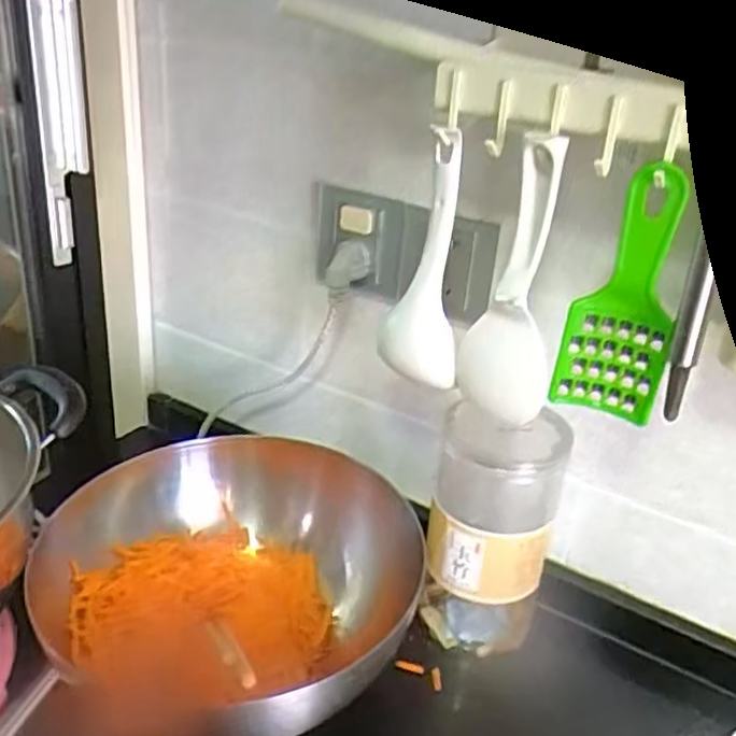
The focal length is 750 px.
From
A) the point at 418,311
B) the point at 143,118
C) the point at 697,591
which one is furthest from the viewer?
the point at 143,118

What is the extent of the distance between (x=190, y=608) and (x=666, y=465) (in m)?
0.381

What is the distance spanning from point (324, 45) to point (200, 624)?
45.2cm

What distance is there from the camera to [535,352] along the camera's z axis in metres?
0.490

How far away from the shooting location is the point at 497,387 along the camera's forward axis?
1.702 feet

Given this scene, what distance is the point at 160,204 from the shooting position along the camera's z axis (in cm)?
81.4

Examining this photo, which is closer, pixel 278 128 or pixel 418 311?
pixel 418 311

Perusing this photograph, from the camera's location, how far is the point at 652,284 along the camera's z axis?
1.492 ft

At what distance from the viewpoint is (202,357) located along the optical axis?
0.822 m

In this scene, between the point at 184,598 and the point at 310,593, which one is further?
the point at 310,593

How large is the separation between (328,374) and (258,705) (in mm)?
365

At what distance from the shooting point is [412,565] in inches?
21.26

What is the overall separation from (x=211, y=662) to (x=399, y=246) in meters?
0.361

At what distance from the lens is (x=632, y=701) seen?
68.3 centimetres

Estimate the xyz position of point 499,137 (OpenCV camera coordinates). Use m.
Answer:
(0.084, -0.147, 0.476)

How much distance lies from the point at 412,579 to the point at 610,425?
0.659ft

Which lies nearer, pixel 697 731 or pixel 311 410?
pixel 697 731

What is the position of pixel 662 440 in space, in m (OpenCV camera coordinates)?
(0.228, 0.056, 0.578)

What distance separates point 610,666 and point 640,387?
1.104ft

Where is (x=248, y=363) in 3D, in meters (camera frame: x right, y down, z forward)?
(-0.126, -0.005, 0.782)

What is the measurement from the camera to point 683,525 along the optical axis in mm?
594

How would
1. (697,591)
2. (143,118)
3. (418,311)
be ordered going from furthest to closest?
(143,118) > (697,591) > (418,311)

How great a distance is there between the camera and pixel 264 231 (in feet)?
2.304
